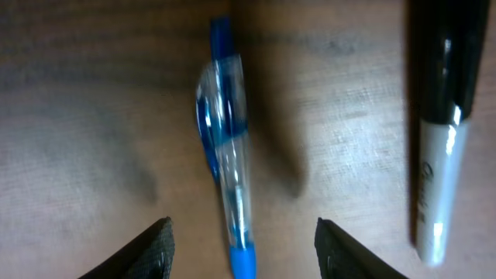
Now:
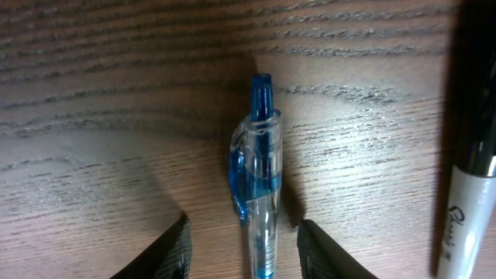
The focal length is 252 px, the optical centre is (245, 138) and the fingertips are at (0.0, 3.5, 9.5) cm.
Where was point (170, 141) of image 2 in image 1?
[142, 92]
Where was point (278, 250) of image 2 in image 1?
[252, 203]
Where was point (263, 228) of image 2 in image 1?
[233, 179]
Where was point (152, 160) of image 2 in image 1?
[126, 113]
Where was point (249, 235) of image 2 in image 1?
[222, 190]
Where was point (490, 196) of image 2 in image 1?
[455, 147]
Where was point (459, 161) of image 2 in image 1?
[425, 113]
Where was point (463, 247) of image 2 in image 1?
[435, 207]
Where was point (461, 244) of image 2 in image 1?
[433, 203]
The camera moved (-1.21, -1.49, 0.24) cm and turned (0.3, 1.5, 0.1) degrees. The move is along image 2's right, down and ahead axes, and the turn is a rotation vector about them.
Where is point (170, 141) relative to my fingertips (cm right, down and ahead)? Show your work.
In image 1: (142, 92)
Lens distortion: small
Corrected for the turn = (142, 92) rotated by (-0.3, -1.5, -0.1) degrees = (134, 93)
Disparity in y = 93 - 141 = -48 px
Pixels from centre = 93 - 138 = -45 px
Depth = (focal length * move down - pixels from centre * move ahead) / disparity = (252 * (-1.49) - (-45) * 0.24) / (-48) = (-375.48 - (-10.8)) / (-48) = -364.68 / (-48) = 7.6 cm
Right of the camera = (x - centre x) * depth / focal length = (170 - 245) * 7.6 / 252 = -2.3 cm
Down from the camera = (y - centre y) * depth / focal length = (141 - 138) * 7.6 / 252 = 0.1 cm
Offset = (right, down, depth) - fingertips = (-2.3, 0.1, 7.6) - (0.0, 3.5, 9.5) = (-2.3, -3.4, -1.9) cm
Between the fingers? no
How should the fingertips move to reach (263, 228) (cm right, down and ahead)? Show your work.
In image 1: (233, 179)
Lens distortion: small
Corrected for the turn = (233, 179) rotated by (-0.3, -1.5, -0.1) degrees = (226, 180)
Disparity in y = 180 - 228 = -48 px
Pixels from centre = 180 - 138 = 42 px
Depth = (focal length * move down - pixels from centre * move ahead) / disparity = (252 * (-1.49) - 42 * 0.24) / (-48) = (-375.48 - 10.08) / (-48) = -385.56 / (-48) = 8.0 cm
Right of the camera = (x - centre x) * depth / focal length = (263 - 245) * 8.0 / 252 = 0.6 cm
Down from the camera = (y - centre y) * depth / focal length = (228 - 138) * 8.0 / 252 = 2.9 cm
Offset = (right, down, depth) - fingertips = (0.6, 2.9, 8.0) - (0.0, 3.5, 9.5) = (0.6, -0.6, -1.5) cm
Between the fingers? maybe
